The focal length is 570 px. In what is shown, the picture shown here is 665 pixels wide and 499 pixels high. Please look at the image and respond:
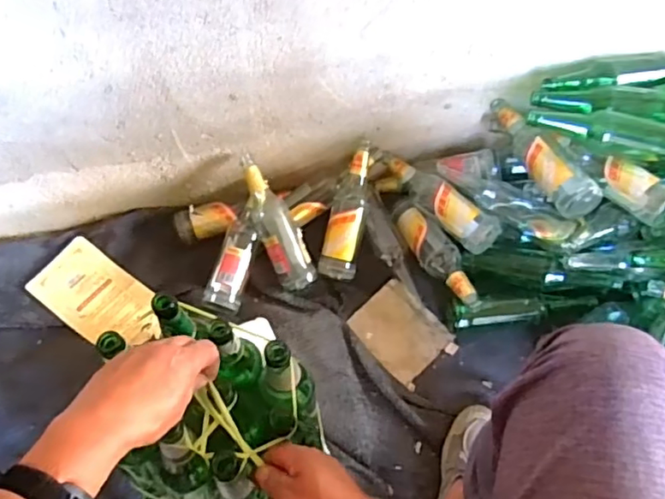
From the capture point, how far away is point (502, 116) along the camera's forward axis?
1034 millimetres

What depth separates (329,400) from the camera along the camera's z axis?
958 mm

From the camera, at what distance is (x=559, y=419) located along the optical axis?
0.465 meters

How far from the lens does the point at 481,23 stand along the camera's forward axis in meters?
0.892

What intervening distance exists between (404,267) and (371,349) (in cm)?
16.2

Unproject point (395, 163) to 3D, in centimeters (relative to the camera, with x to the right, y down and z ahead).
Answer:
(12.0, -16.9, 110.3)

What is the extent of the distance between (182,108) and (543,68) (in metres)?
0.640

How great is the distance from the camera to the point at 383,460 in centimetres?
93.0

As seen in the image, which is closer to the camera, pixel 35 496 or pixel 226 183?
pixel 35 496

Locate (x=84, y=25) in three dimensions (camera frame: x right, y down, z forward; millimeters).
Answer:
(-343, -310, 753)

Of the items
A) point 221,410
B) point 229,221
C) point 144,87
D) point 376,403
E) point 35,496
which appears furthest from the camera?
point 229,221

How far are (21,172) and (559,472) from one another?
3.070 ft

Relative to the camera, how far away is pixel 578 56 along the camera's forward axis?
1.013m

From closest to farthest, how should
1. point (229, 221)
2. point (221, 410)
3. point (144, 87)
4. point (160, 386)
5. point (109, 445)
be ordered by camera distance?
point (109, 445) < point (160, 386) < point (221, 410) < point (144, 87) < point (229, 221)

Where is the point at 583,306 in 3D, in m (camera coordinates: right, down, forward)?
(0.435, 0.098, 1.029)

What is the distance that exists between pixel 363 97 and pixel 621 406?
2.238ft

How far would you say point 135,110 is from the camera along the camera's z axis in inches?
35.38

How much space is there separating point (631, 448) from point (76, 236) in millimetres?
995

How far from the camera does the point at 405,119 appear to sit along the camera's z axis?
1054mm

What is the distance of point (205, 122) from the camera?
958mm

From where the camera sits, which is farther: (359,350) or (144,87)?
(359,350)

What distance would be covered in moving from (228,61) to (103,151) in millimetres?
290
